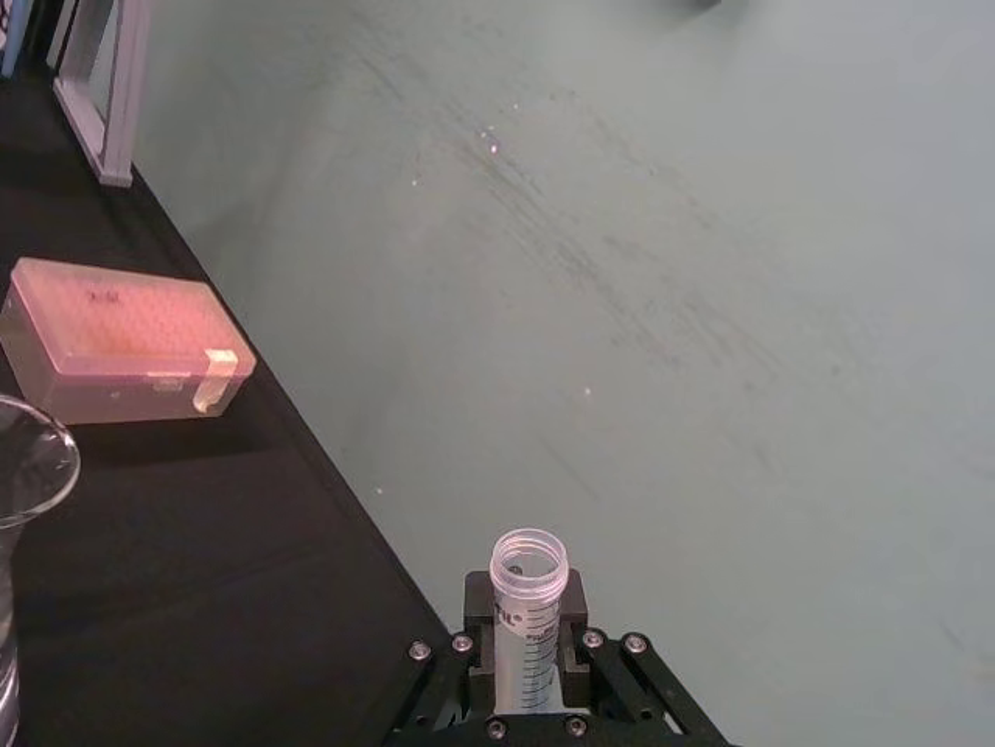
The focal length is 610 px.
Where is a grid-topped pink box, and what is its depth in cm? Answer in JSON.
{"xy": [104, 346], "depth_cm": 33.0}
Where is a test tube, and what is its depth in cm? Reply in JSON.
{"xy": [530, 568], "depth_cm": 14.6}
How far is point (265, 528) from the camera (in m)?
0.38
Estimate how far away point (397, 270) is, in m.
0.87
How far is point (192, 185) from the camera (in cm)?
113.3
